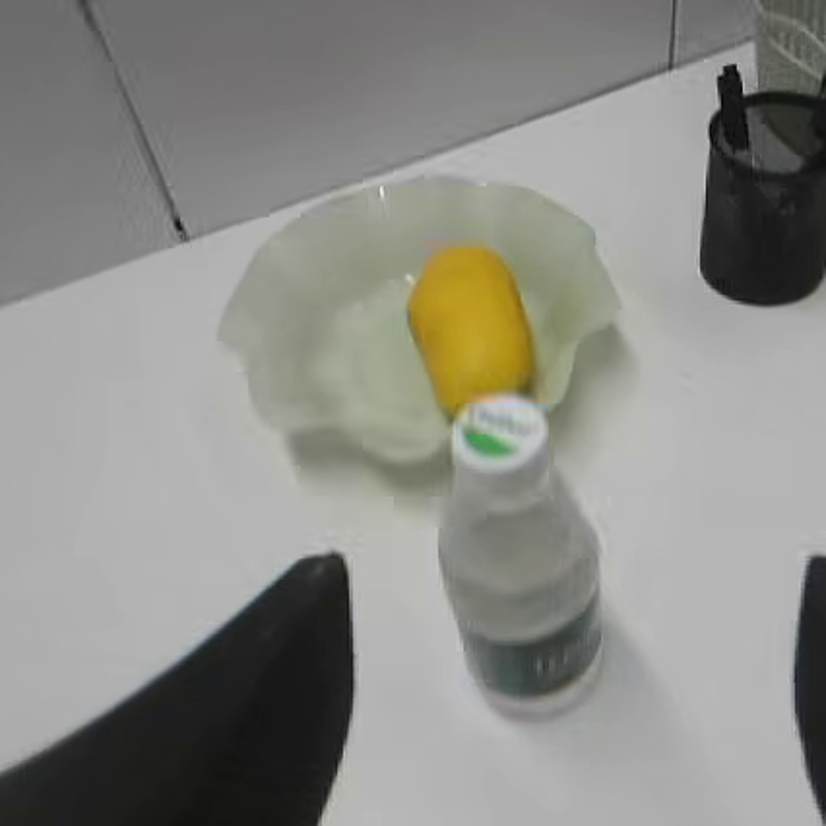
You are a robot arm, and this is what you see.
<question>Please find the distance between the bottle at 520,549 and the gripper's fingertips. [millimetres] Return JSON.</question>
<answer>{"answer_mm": 203}</answer>
